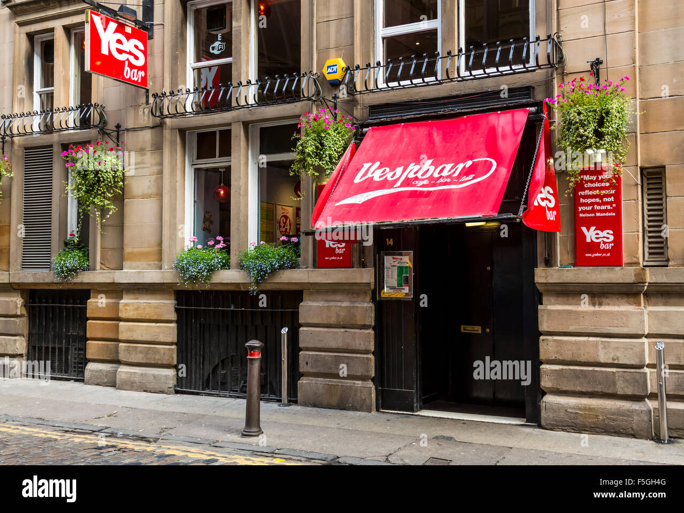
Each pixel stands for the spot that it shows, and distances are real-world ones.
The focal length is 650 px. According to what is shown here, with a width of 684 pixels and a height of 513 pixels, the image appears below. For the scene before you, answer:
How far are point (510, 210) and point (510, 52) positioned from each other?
225 cm

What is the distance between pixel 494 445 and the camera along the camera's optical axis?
8088 mm

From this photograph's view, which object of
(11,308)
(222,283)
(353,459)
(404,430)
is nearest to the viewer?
(353,459)

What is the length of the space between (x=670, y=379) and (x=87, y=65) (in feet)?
32.3

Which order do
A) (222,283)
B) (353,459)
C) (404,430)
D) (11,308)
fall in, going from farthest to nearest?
(11,308)
(222,283)
(404,430)
(353,459)

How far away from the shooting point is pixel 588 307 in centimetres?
868

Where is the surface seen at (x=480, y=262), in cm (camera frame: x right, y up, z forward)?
(225, -9, 1060)

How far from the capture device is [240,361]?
11521 mm

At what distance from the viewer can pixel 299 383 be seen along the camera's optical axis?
10.7 metres

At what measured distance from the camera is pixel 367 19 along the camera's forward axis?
34.7 ft

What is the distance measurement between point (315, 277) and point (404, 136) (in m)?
2.66

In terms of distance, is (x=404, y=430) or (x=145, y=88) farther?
(x=145, y=88)

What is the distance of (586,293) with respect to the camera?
870 centimetres

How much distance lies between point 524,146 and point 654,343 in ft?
10.5

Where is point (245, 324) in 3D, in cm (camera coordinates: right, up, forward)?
(-169, -119, 1147)

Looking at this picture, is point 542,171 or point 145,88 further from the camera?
point 145,88

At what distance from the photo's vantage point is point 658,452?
25.0 ft

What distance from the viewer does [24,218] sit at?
13746 mm

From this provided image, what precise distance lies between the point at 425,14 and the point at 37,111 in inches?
338

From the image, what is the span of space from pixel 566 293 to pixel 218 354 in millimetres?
6101

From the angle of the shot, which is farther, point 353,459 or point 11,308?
point 11,308

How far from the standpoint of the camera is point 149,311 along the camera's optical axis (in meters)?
12.1

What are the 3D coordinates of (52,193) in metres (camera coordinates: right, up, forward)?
(-5.92, 1.29, 13.40)
